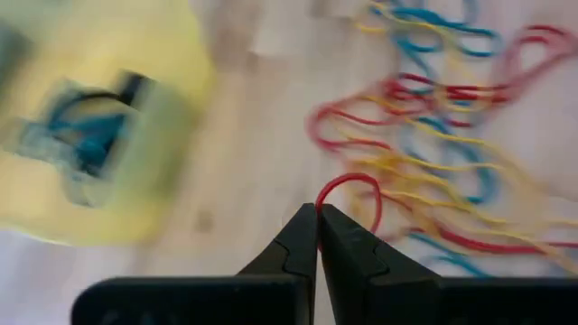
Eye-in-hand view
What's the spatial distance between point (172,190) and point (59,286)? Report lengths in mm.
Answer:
Around 108 mm, point to point.
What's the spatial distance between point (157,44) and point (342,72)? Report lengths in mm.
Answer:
Around 173 mm, point to point.
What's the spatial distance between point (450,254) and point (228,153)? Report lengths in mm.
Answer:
Around 167 mm, point to point.
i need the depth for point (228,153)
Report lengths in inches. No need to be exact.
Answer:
Close to 9 in.
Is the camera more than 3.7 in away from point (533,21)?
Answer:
Yes
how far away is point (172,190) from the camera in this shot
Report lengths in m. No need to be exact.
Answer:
The depth is 0.23 m.
